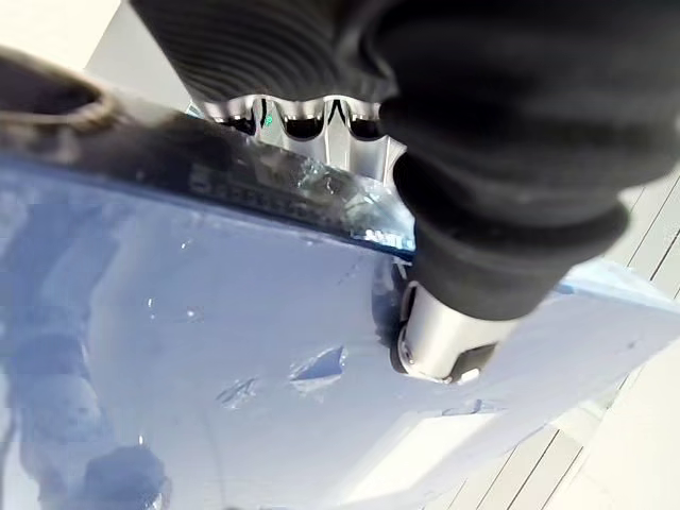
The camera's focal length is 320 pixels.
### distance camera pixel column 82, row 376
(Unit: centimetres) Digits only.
8.1

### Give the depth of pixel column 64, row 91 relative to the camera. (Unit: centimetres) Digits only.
7.0

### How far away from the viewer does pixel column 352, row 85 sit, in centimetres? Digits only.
6.3

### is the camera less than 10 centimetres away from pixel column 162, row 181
yes

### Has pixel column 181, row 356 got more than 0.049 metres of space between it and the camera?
yes

